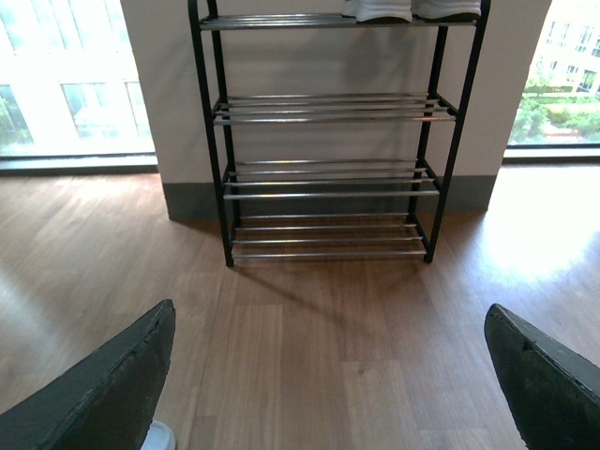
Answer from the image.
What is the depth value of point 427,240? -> Estimated at 976 millimeters.
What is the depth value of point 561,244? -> Estimated at 989 millimeters.
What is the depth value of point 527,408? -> Estimated at 81 millimeters.
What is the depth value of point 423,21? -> Estimated at 611 millimeters.
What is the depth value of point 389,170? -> Estimated at 1072 millimeters.
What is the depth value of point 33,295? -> Estimated at 817 millimeters.
